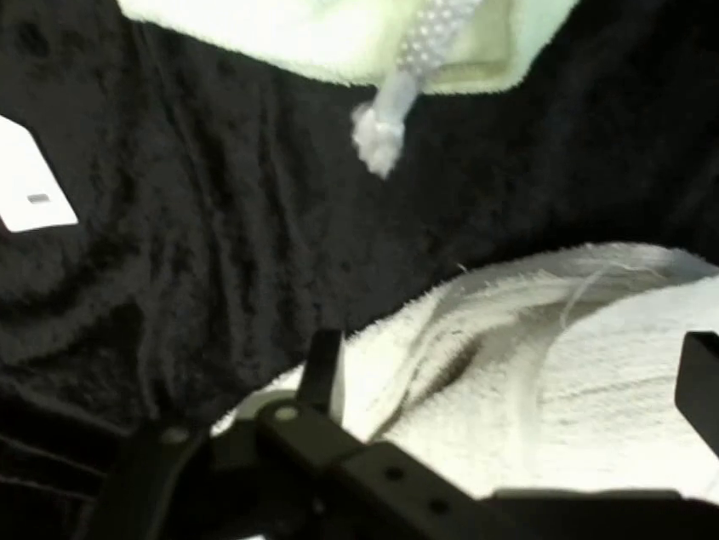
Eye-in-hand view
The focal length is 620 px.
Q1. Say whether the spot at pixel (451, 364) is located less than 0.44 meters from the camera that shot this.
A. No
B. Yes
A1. B. Yes

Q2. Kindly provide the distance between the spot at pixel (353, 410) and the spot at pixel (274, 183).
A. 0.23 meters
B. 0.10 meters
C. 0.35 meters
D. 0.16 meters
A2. B. 0.10 meters

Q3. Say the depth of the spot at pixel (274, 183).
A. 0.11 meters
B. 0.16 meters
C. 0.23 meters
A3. C. 0.23 meters

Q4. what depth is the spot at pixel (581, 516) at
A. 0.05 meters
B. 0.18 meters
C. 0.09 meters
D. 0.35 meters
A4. C. 0.09 meters

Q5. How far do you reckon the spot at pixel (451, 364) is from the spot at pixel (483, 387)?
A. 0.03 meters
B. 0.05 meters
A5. A. 0.03 meters

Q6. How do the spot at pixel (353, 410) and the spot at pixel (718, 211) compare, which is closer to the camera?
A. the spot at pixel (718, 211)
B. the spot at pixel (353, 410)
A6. A. the spot at pixel (718, 211)

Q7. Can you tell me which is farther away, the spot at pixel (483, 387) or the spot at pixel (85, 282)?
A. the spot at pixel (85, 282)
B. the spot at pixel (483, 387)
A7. A. the spot at pixel (85, 282)

